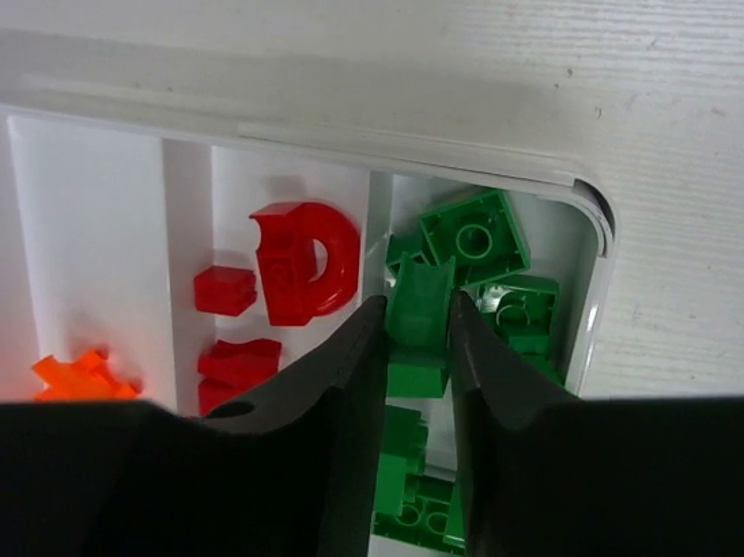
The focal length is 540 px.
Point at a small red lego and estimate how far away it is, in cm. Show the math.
Pixel: (225, 291)
Edge pixels: (225, 266), (225, 314)
Apparent span = 314 − 266 = 48 px
Actual span ≈ 2.1 cm
Distance from the camera = focal length × actual span ÷ apparent span = 540 × 2.1 ÷ 48 = 23.6 cm
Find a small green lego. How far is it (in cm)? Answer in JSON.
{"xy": [422, 523], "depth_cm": 25.2}
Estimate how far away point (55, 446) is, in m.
0.03
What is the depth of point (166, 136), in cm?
18.9
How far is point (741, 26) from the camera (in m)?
0.19
